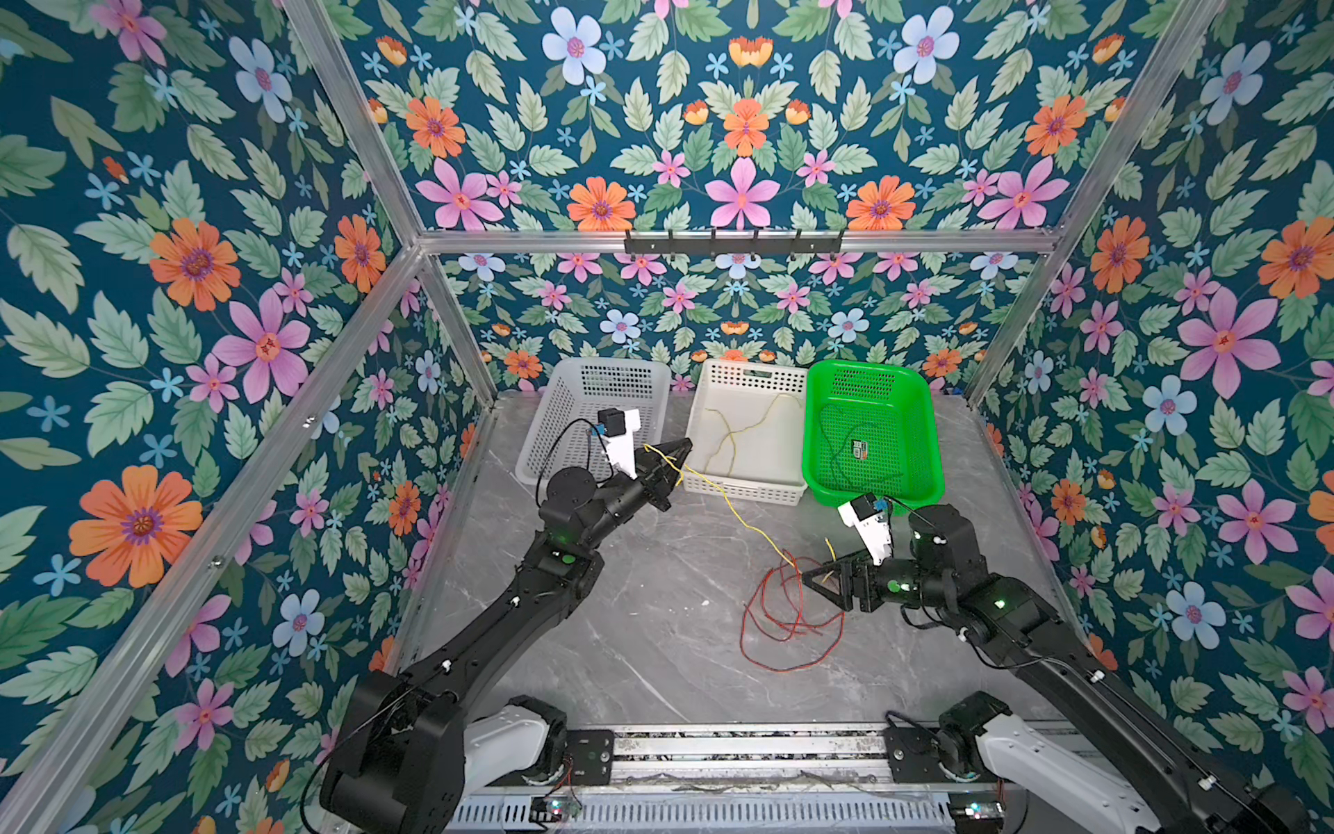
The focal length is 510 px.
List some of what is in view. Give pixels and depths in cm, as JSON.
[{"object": "red cable", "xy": [757, 592], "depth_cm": 91.4}, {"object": "green cable", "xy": [834, 458], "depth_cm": 109.4}, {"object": "black hook bar", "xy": [670, 244], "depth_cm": 93.1}, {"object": "white mesh basket", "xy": [567, 413], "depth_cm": 114.8}, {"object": "green plastic basket", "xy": [874, 429], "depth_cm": 115.3}, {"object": "aluminium base rail", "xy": [727, 759], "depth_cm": 76.0}]
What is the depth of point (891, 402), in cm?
118.5
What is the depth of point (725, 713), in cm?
79.6
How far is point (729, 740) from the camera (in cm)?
77.3
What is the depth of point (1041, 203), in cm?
90.8
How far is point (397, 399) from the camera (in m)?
0.928
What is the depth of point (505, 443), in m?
1.140
